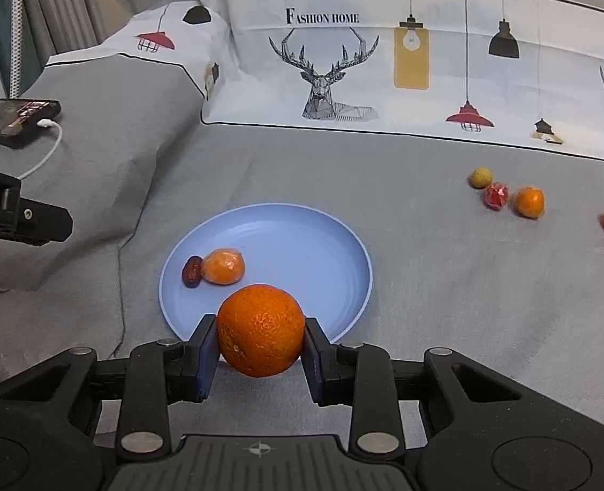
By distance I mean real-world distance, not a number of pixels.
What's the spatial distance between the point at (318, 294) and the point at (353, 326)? 4.5 centimetres.
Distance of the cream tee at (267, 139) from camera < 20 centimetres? I can't spot any cream tee.
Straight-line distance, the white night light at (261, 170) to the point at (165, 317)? I don't see a white night light.
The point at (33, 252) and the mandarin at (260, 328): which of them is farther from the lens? The point at (33, 252).
